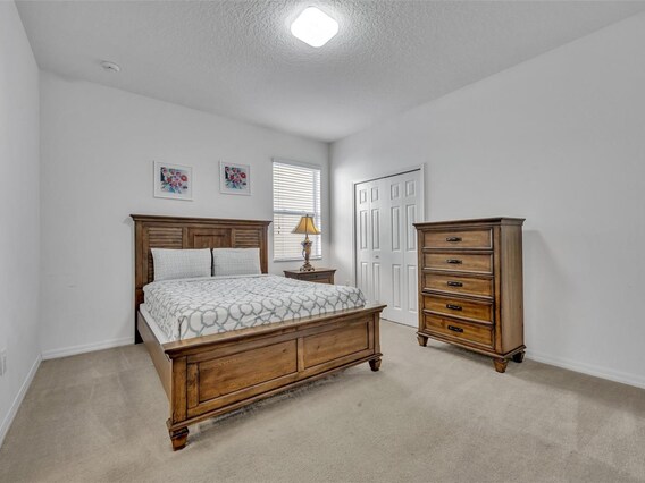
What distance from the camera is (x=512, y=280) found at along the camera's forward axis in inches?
109

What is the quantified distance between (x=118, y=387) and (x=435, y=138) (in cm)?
385

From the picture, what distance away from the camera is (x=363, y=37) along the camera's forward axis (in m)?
2.57

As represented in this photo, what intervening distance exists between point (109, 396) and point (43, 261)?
1.64 metres

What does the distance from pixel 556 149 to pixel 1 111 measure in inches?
158

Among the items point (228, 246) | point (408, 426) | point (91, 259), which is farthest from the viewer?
point (228, 246)

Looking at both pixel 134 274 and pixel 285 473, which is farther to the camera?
pixel 134 274

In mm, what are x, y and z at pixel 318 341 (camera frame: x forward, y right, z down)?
(2330, -27, 732)

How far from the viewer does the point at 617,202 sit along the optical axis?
2.41 metres

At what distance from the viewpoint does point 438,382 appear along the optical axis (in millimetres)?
2395

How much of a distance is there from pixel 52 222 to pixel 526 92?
4.61 metres

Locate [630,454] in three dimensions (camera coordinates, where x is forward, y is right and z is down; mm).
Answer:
(1567, 1531, 1057)

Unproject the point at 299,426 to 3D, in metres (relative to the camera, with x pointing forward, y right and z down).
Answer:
(1.85, -0.13, 1.07)

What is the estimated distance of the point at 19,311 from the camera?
7.56 feet

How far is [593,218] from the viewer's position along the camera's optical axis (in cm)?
252

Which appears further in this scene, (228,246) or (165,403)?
(228,246)

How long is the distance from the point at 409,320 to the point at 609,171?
8.08ft

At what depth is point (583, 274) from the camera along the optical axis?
258 centimetres

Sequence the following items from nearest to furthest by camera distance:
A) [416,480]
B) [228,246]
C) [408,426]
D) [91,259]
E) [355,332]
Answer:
[416,480]
[408,426]
[355,332]
[91,259]
[228,246]

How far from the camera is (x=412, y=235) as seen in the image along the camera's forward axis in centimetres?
395

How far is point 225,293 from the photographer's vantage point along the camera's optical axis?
257cm

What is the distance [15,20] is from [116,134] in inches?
49.5

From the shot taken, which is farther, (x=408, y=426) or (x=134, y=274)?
(x=134, y=274)
